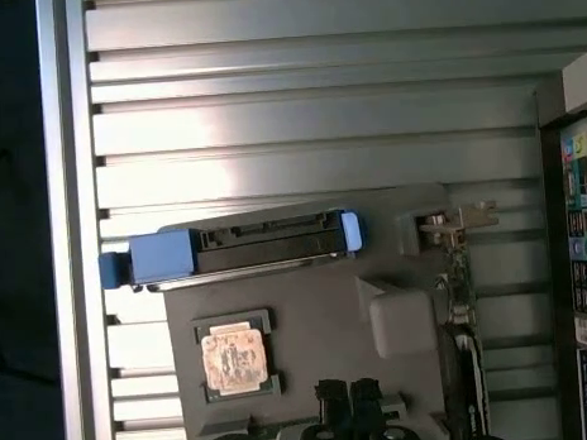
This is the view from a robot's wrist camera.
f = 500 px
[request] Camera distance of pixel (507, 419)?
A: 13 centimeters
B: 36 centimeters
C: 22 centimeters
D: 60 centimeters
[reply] B
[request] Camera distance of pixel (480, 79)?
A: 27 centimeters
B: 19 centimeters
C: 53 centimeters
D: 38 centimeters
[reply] D
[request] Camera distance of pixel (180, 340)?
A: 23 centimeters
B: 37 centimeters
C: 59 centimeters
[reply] B
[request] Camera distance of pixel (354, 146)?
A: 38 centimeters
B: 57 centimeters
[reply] A
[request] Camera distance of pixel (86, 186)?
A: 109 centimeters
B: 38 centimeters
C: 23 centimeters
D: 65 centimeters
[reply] B
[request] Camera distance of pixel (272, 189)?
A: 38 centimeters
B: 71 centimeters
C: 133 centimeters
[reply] A
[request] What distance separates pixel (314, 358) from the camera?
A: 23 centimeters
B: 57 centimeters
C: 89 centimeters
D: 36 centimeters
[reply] D
